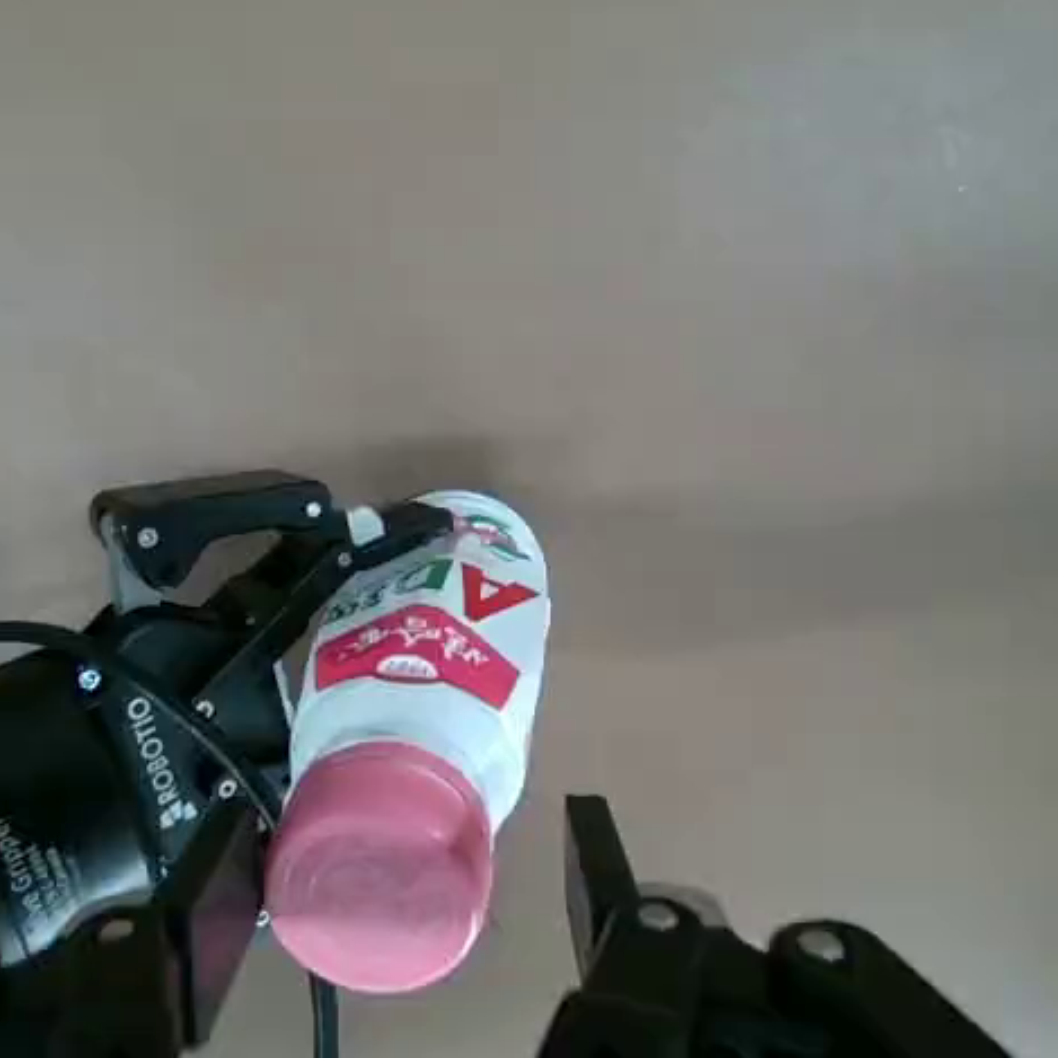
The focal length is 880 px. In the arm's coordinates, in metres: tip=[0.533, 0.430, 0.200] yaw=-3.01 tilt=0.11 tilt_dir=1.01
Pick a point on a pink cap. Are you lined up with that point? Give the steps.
Pink cap: at (377, 862)
Where the gripper would land: (418, 826)
Offset right in the picture ≈ -0.005 m
Offset up in the picture ≈ -0.002 m
Picture right, in the arm's axes = (cos(yaw), sin(yaw)) = (cos(-3.01), sin(-3.01)) = (-0.991, -0.131)
Picture up, in the arm's axes = (-sin(yaw), cos(yaw)) = (0.131, -0.991)
Move = offset right × picture right + offset up × picture up = -0.005 × (-0.991, -0.131) + (-0.002) × (0.131, -0.991) = (0.005, 0.003) m
Goal = tip + move = (0.533, 0.430) + (0.005, 0.003) = (0.538, 0.433) m
Length of the move = √(0.005² + 0.003²) = 0.006 m
Lined up (within 0.02 m)? 0.006 < 0.02, so yes
